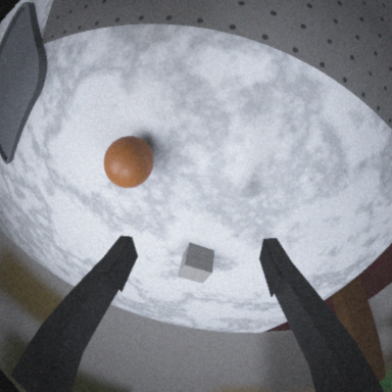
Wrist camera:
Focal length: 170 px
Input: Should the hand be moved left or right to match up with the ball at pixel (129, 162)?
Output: left
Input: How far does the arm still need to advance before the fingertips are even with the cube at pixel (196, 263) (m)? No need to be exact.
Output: 0.04
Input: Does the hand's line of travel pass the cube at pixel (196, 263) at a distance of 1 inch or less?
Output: No.
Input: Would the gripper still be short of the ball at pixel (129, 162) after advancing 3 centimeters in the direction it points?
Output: No.
